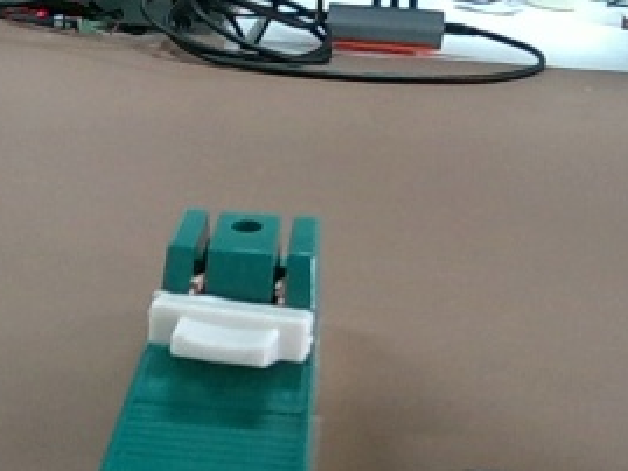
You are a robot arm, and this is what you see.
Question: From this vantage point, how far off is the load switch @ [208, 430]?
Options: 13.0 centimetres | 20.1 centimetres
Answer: 20.1 centimetres

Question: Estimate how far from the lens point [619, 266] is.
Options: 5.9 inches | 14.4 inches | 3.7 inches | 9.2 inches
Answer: 14.4 inches

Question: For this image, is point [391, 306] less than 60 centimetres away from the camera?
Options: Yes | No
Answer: Yes

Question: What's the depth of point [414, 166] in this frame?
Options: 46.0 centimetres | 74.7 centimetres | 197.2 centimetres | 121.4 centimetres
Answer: 46.0 centimetres

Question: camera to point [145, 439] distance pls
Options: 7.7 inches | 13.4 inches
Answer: 7.7 inches

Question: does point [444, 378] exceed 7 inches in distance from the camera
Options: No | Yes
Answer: Yes

